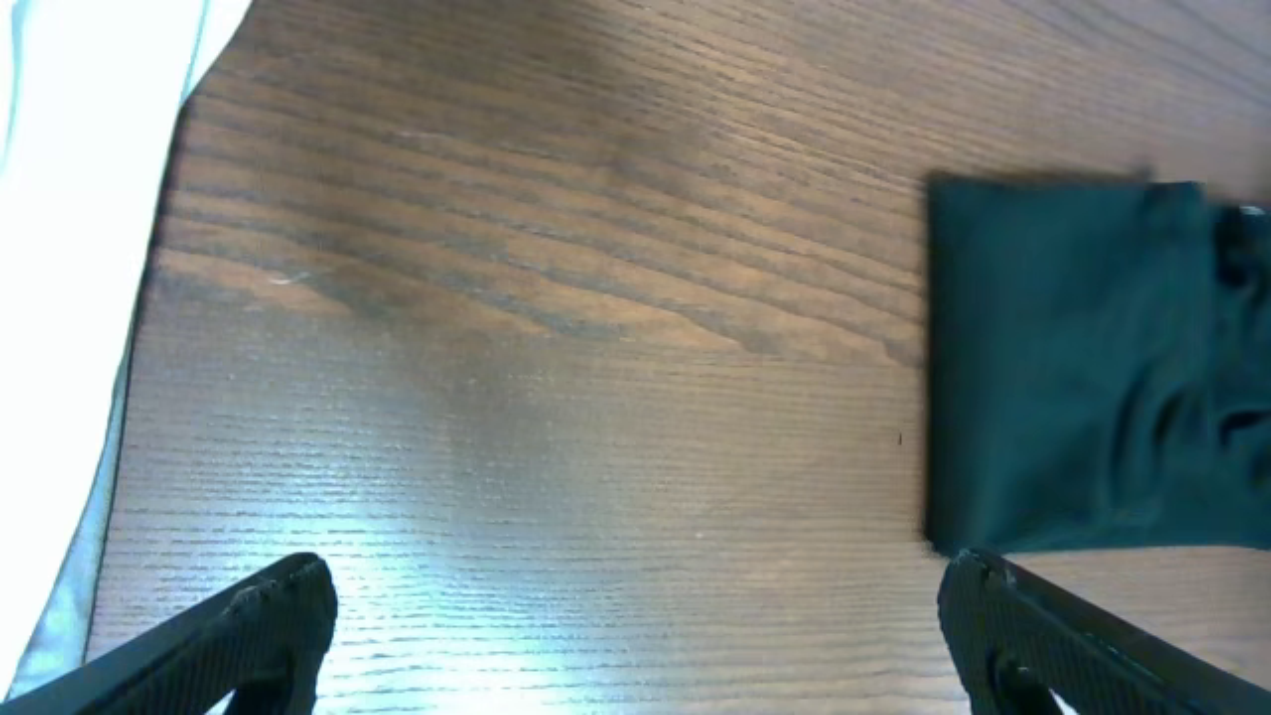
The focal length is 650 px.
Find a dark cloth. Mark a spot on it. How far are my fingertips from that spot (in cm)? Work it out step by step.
Where the fingertips would meet: pixel (635, 586), depth ~ 9.5 cm
Dark cloth: pixel (1101, 378), depth ~ 34.1 cm
Ahead = object depth - fingertip depth = 34.1 - 9.5 = 24.6 cm
Right of the fingertips ~ 24.6 cm
Down from the fingertips ~ -2.3 cm
Total distance = sqrt(ahead**2 + right**2 + down**2) = sqrt(24.6**2 + 24.6**2 + (-2.3)**2) = 34.9 cm
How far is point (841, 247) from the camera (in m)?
0.31
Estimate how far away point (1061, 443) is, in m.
0.33
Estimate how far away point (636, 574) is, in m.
0.28
